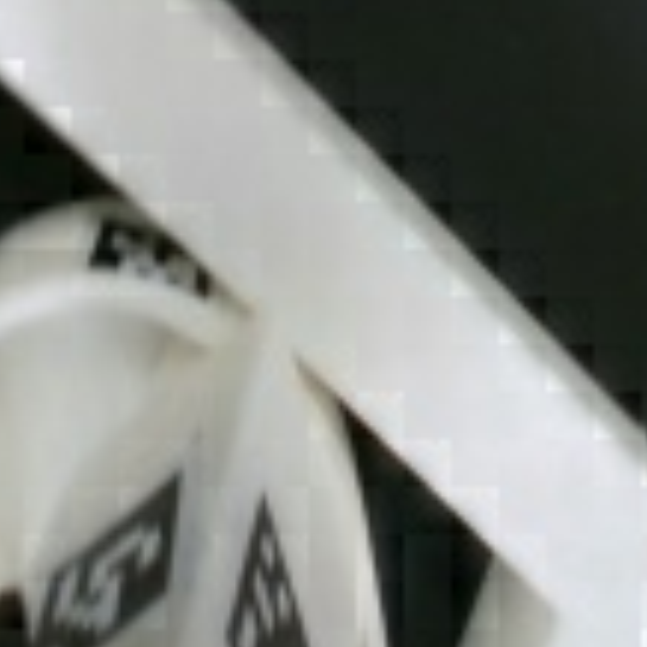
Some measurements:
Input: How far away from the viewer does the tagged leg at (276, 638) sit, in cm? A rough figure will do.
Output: 13cm
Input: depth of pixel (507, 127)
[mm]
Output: 185mm
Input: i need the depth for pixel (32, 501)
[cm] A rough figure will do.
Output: 18cm
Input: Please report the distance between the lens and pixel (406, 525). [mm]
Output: 196mm
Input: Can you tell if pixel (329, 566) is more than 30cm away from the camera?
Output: no
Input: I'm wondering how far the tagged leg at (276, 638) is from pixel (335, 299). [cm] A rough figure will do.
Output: 4cm
